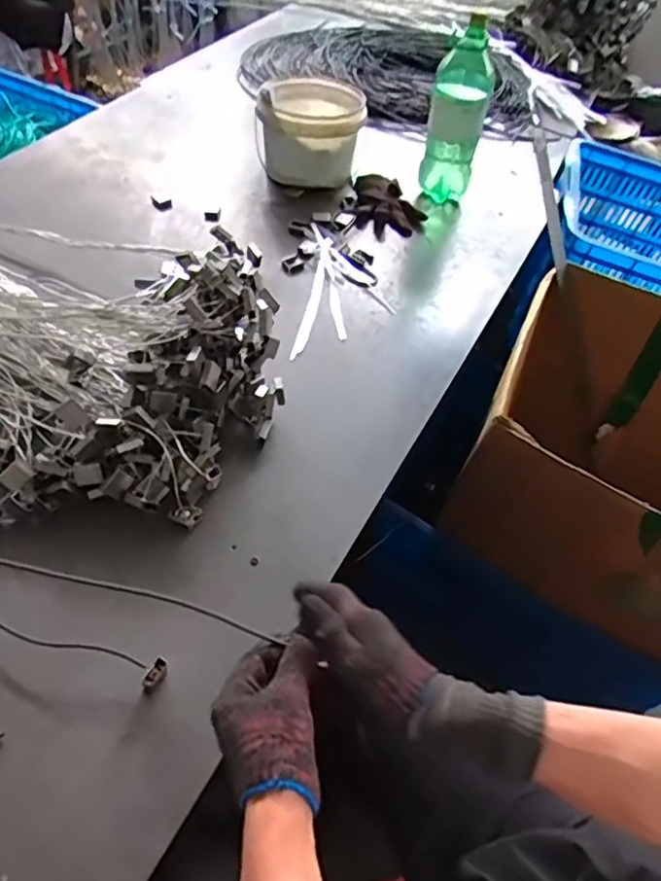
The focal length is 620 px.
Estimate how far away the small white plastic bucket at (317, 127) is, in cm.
126.8
